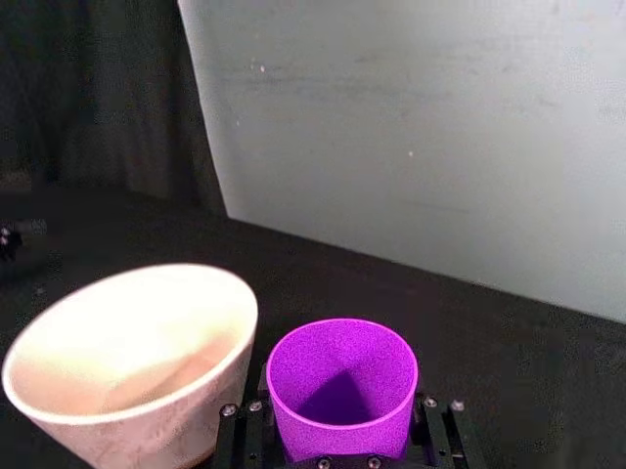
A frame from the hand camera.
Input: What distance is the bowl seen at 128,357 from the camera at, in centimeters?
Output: 27.3 centimeters
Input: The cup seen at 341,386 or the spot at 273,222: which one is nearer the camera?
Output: the cup seen at 341,386
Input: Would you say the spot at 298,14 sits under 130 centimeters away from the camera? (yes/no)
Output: yes
